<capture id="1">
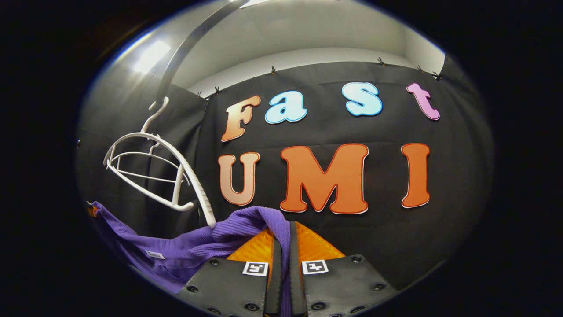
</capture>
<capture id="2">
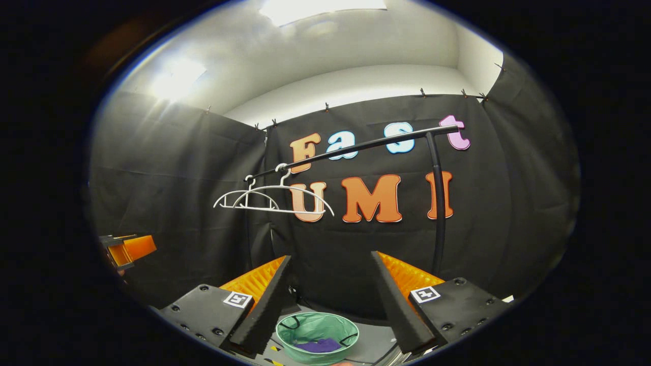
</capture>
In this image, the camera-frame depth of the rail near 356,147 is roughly 38.0 centimetres.
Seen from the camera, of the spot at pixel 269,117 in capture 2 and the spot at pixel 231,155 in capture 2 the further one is the spot at pixel 269,117 in capture 2.
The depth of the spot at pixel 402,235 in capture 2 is 85.6 centimetres.
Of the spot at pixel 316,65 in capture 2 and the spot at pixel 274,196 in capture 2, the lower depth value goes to the spot at pixel 274,196 in capture 2.
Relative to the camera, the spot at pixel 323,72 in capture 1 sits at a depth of 68.1 centimetres.
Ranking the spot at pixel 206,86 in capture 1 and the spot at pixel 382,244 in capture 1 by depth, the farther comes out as the spot at pixel 206,86 in capture 1.
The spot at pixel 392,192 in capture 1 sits 41.3 centimetres from the camera.
